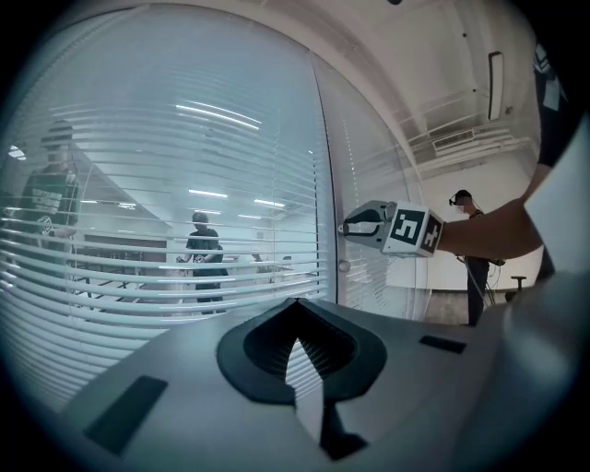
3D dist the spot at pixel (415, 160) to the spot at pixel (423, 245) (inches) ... 136.8
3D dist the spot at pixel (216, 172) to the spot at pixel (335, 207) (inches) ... 11.0
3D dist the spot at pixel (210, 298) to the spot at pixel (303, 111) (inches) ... 20.3
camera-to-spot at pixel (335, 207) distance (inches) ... 13.8
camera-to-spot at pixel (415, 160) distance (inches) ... 86.7
